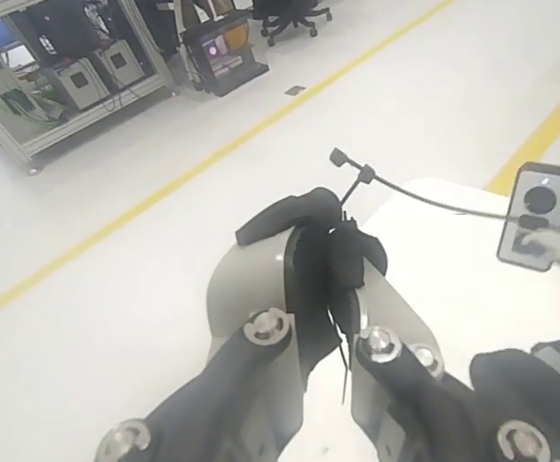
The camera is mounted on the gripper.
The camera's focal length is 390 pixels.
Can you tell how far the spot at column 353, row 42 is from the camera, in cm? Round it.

Close to 311 cm.

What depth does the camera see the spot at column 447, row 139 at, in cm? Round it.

Roughly 185 cm.

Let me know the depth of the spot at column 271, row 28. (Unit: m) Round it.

Close to 3.67 m.

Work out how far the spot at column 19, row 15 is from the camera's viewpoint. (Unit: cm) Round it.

Looks like 297 cm.

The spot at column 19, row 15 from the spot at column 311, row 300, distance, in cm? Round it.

363 cm

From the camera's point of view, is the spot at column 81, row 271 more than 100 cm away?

Yes.

